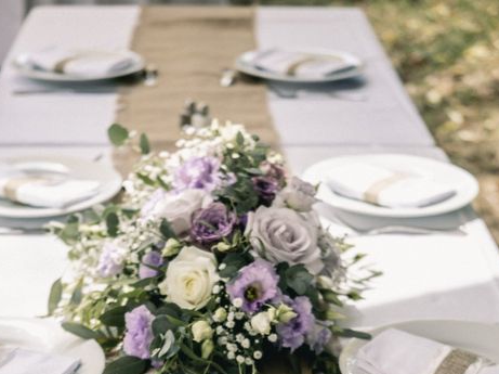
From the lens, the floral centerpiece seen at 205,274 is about 6 feet away.
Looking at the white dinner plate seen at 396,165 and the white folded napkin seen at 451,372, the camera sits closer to the white folded napkin.
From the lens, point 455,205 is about 7 feet away.
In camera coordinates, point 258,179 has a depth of 6 feet.
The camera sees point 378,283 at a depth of 7 feet.
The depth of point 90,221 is 6 feet.
